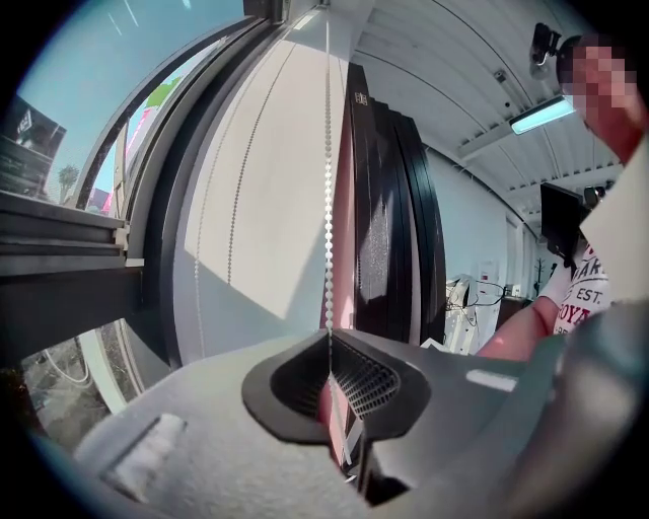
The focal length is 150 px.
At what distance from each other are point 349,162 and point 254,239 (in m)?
0.257

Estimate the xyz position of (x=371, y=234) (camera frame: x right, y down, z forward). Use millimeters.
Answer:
(95, -45, 305)

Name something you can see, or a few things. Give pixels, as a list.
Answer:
- chain (328, 202)

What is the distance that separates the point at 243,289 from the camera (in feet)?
0.700

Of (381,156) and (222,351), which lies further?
(381,156)

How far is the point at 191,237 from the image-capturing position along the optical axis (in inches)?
7.69

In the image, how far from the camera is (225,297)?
0.680ft

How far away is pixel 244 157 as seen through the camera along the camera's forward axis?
0.214 metres

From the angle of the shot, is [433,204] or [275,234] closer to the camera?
[275,234]

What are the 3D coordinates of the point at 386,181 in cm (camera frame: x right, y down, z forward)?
(19.4, -23.6, 43.7)

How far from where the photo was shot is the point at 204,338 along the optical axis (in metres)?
0.196

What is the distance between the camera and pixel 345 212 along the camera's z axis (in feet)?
1.004

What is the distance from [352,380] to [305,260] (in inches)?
6.95

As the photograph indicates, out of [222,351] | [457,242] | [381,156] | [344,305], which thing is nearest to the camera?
[222,351]

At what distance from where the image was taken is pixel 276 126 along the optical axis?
22.4 centimetres

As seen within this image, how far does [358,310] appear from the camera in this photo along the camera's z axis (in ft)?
0.984

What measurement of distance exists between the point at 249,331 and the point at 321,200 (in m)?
0.241

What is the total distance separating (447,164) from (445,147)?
254 mm
